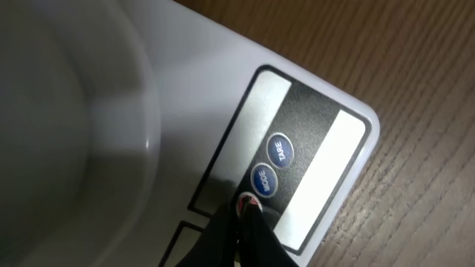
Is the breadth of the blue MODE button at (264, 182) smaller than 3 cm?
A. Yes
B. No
A.
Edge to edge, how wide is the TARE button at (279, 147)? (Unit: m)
0.011 m
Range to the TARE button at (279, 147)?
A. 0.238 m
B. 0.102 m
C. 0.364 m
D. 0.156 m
B.
